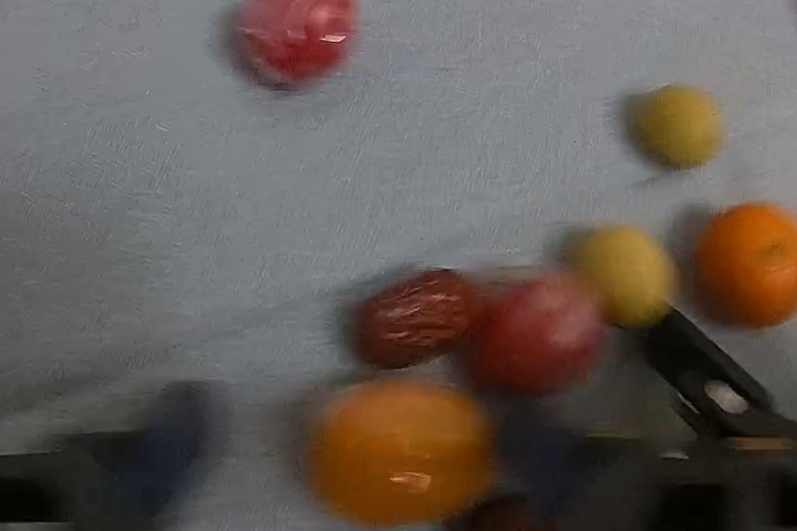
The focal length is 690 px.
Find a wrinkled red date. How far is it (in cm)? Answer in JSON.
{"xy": [414, 319], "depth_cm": 16.3}
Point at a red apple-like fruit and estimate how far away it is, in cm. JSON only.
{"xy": [540, 331], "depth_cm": 16.0}
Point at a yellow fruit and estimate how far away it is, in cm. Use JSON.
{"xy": [623, 273], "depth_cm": 17.4}
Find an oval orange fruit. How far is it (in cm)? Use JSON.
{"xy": [400, 452], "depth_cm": 14.2}
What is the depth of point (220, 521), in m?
0.154
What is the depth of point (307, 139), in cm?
18.6
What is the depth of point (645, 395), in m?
0.177
